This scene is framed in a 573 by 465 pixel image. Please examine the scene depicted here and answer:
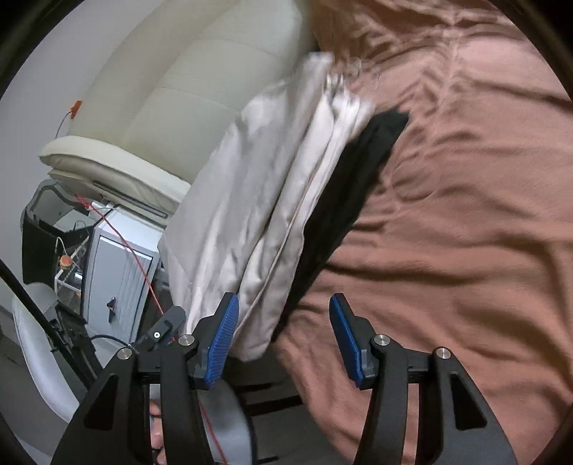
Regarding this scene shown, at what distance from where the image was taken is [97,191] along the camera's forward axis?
1.876 feet

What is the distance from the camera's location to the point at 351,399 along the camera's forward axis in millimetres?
150

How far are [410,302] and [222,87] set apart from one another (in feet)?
2.737

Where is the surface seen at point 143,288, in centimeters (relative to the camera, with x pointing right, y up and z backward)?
(-38.2, -13.1, -52.6)

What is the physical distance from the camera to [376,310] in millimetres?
184

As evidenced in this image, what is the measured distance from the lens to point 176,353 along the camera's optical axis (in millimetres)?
69

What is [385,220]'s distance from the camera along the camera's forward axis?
0.229 metres

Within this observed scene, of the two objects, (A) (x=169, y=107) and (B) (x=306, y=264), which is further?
(A) (x=169, y=107)

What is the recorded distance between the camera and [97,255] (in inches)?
17.73

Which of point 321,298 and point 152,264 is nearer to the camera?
point 321,298

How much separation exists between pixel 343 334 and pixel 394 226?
0.549 ft

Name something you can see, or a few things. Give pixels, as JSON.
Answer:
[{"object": "black garment", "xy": [344, 200]}]

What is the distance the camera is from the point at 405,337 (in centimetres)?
15.1

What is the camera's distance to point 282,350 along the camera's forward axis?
237 mm

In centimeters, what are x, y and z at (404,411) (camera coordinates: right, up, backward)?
(3.4, -4.8, -4.3)

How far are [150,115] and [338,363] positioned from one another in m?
0.889

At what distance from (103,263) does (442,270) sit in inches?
26.99

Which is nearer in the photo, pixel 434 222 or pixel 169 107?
pixel 434 222
